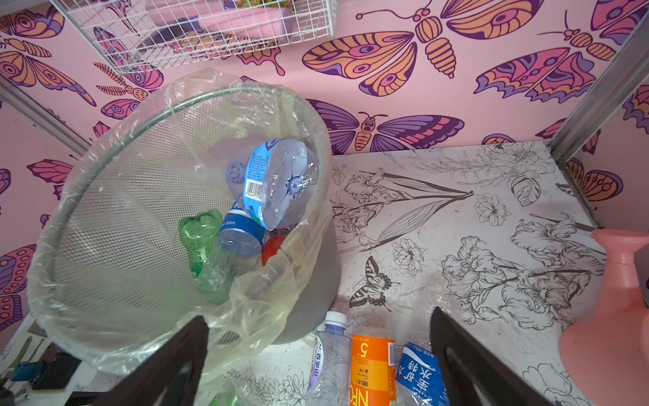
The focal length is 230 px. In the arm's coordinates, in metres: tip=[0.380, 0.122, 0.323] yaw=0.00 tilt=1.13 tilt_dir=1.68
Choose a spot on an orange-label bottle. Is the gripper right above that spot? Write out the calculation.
Orange-label bottle: pixel (373, 386)
Going straight down, the gripper lands at: (363, 367)
Offset right in the image ≈ 0.010 m
Offset up in the image ≈ -0.018 m
Image right, in the arm's axes = (cos(yaw), sin(yaw)) = (cos(0.00), sin(0.00)) = (1.000, 0.000)
Image up, in the arm's axes = (-sin(yaw), cos(yaw)) = (0.000, 1.000)
Move = offset right × image right + offset up × image up = 0.010 × (1.000, 0.000) + (-0.018) × (0.000, 1.000) = (0.010, -0.018) m
Goal = tip + move = (0.380, 0.122) + (0.010, -0.018) = (0.390, 0.104) m
Distance to move = √(0.010² + (-0.018)²) = 0.021 m
Lined up (within 0.02 m)? 0.021 ≥ 0.02, so no
